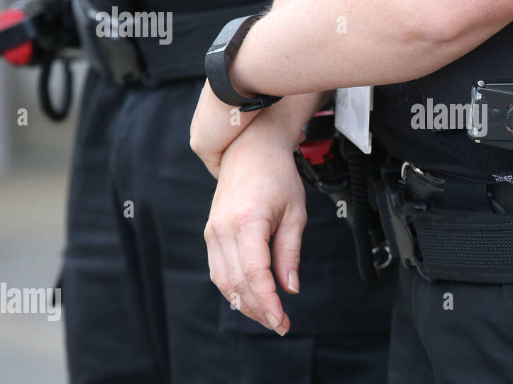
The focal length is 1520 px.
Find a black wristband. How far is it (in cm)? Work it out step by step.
Pixel: (224, 65)
Endpoints: (226, 25), (240, 111)
Size in the image = √((240 - 226)² + (111 - 25)²) = 87 px
Real size ≈ 7.2 cm
Depth = focal length × real size / size in the image = 1520 × 7.2 / 87 = 125.8 cm
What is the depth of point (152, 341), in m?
1.67
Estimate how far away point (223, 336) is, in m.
1.57
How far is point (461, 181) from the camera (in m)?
1.25
